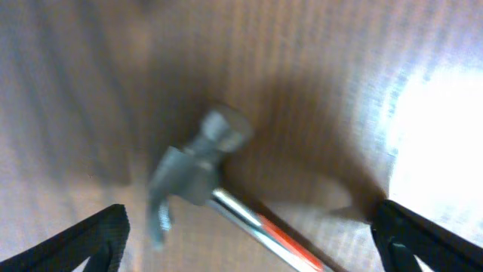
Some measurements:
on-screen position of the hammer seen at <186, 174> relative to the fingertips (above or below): Above
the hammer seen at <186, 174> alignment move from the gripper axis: Left: 2 centimeters, up: 2 centimeters
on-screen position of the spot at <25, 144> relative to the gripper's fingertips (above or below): Above
